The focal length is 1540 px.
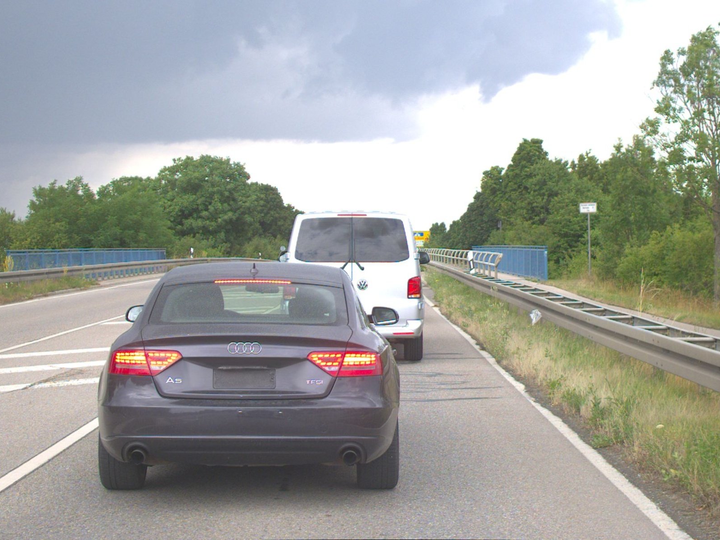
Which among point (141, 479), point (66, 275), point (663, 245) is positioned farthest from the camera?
point (66, 275)

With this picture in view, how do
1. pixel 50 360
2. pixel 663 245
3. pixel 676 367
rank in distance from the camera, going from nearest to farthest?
pixel 676 367, pixel 50 360, pixel 663 245

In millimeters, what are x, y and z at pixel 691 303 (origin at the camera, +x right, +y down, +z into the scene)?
(7600, 778, 35218)

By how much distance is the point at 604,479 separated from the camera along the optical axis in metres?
10.2

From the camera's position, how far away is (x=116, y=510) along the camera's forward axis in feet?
29.4

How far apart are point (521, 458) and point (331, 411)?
3000 mm

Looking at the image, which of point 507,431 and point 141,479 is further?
point 507,431

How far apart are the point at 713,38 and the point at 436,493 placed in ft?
89.2

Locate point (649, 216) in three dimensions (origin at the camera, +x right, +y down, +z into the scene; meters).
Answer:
(8.90, -1.64, 47.23)

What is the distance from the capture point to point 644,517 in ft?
28.8

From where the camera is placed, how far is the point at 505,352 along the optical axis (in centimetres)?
1965

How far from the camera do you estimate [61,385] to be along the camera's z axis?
16.5 metres

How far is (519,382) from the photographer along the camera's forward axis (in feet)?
57.1

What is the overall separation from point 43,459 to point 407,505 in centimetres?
322

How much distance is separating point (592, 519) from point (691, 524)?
0.55 meters

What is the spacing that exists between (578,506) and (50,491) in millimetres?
3214

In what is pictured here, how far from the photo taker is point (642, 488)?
32.3 feet

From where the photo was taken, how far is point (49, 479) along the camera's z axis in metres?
10.0

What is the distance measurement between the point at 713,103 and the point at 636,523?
27736mm

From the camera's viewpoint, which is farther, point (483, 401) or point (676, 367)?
point (483, 401)

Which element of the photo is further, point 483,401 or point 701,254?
point 701,254

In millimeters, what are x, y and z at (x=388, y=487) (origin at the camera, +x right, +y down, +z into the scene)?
(166, 1263, 9022)

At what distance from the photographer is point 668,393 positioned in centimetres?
1312
